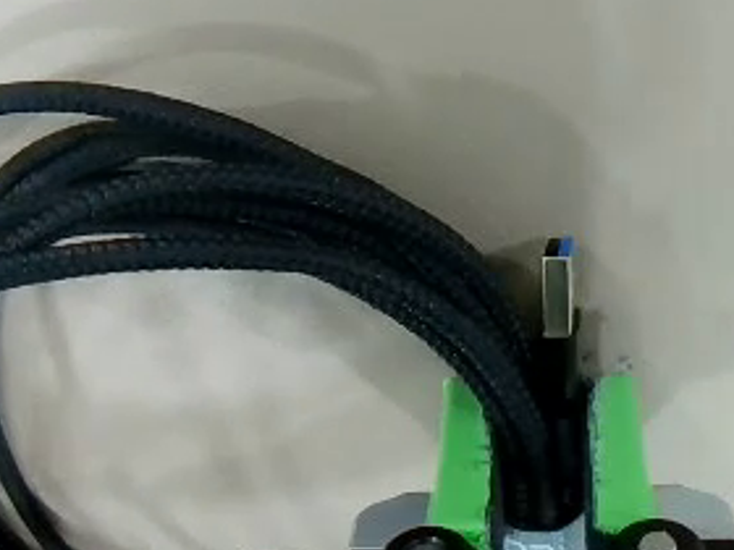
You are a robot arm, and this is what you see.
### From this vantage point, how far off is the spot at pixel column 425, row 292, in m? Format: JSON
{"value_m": 0.137}

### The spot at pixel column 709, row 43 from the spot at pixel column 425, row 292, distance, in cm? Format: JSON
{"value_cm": 5.6}

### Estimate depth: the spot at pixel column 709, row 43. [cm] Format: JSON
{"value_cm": 13.1}

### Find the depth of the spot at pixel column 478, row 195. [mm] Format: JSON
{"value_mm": 146}

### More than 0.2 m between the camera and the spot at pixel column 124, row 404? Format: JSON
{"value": false}

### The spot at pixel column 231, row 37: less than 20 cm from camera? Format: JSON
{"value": true}

